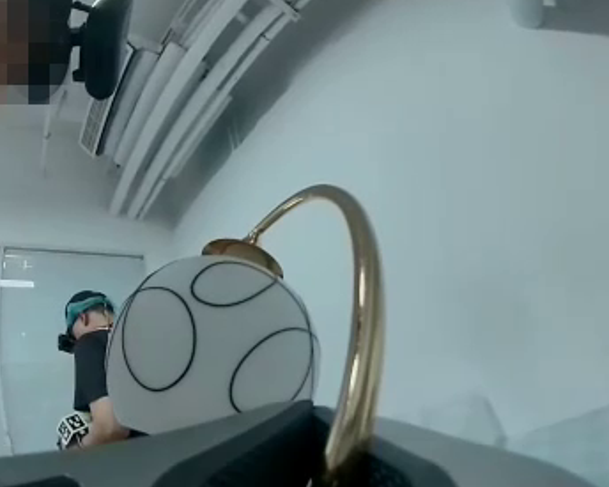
Measured from the camera, pixel 87,241 is 6.4 ft away.
Along the camera's viewing axis, pixel 429,200 is 3.2 ft out.
Pixel 87,241 and pixel 429,200 are 8.2 ft apart.
In terms of distance to the camera, between pixel 291,94 and pixel 112,206 the larger belongs to pixel 112,206.
